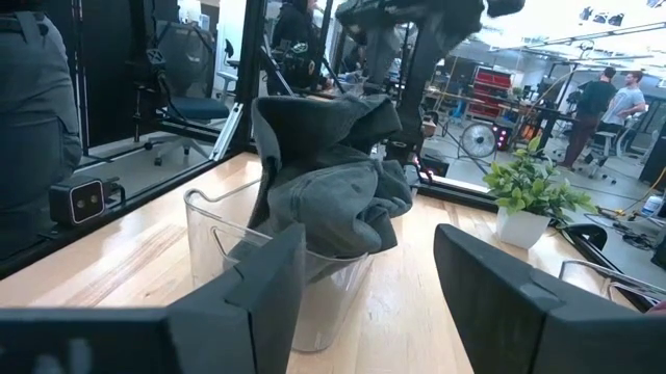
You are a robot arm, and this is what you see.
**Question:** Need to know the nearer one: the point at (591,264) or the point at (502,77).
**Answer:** point at (591,264)

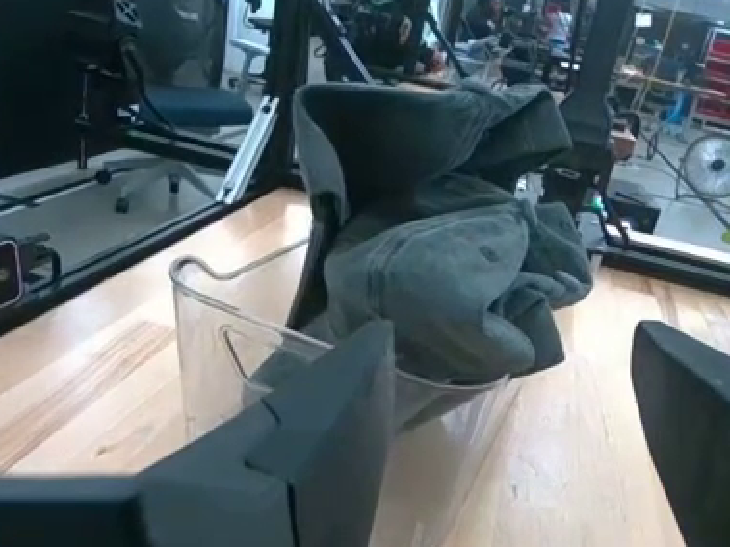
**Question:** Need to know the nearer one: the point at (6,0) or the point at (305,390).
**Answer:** point at (305,390)

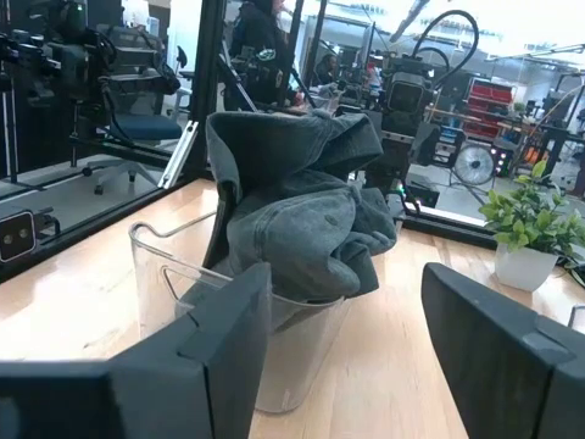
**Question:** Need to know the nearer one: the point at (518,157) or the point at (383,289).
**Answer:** point at (383,289)

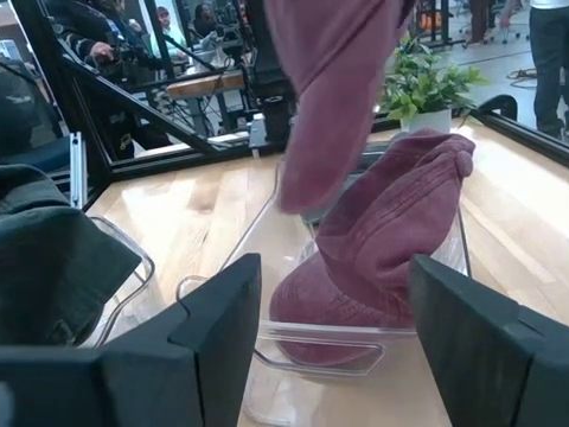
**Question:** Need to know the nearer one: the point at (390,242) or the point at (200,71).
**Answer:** point at (390,242)

